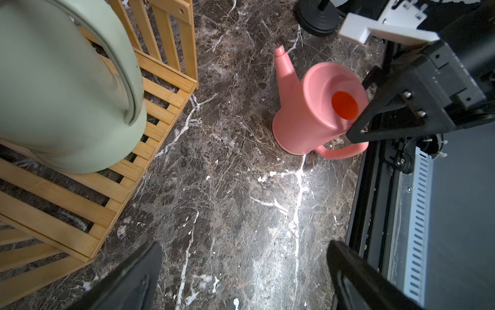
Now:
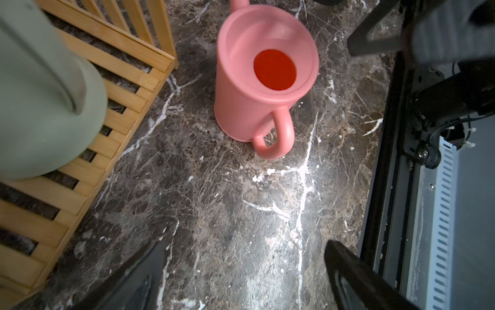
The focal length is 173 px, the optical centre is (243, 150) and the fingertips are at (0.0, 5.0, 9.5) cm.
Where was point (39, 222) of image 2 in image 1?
[94, 207]
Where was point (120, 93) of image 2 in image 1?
[154, 109]
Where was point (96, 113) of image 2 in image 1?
[139, 124]
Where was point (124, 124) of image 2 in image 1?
[158, 133]
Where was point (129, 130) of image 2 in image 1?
[161, 138]
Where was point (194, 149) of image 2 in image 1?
[210, 154]
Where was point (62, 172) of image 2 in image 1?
[111, 170]
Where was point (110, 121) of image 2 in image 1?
[147, 131]
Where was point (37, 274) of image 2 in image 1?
[93, 248]
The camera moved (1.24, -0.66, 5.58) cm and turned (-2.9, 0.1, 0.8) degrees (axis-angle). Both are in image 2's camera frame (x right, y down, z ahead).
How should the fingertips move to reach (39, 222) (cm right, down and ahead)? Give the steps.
Same point in image 1: (94, 207)
Lens distortion: small
Without the rotation = (94, 207) rotated by (2.9, -0.1, -0.8) degrees = (97, 200)
Parallax in x = 97 - 39 = 58 px
Pixels from centre = 97 - 243 = -146 px
Depth = (focal length · move right - pixels from centre · move ahead) / parallax = (173 · 1.24 - (-146) · 5.58) / 58 = (214.52 - (-814.68)) / 58 = 1029.2 / 58 = 17.7 cm
Right of the camera ≈ -20.9 cm
Down from the camera ≈ 7.0 cm
From the fingertips = (right, down, depth) - fingertips = (-20.9, 7.0, 17.7) - (0.0, 5.0, 9.5) = (-20.9, 2.0, 8.2) cm
If I closed now, would that point be between the fingertips? no
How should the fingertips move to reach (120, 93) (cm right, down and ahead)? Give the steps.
Same point in image 1: (154, 109)
Lens distortion: small
Without the rotation = (154, 109) rotated by (2.9, -0.1, -0.8) degrees = (152, 101)
Parallax in x = 152 - 120 = 32 px
Pixels from centre = 152 - 243 = -91 px
Depth = (focal length · move right - pixels from centre · move ahead) / parallax = (173 · 1.24 - (-91) · 5.58) / 32 = (214.52 - (-507.78)) / 32 = 722.3 / 32 = 22.6 cm
Right of the camera ≈ -16.0 cm
Down from the camera ≈ -6.9 cm
From the fingertips = (right, down, depth) - fingertips = (-16.0, -6.9, 22.6) - (0.0, 5.0, 9.5) = (-16.0, -11.9, 13.1) cm
If I closed now, would that point be between the fingertips? no
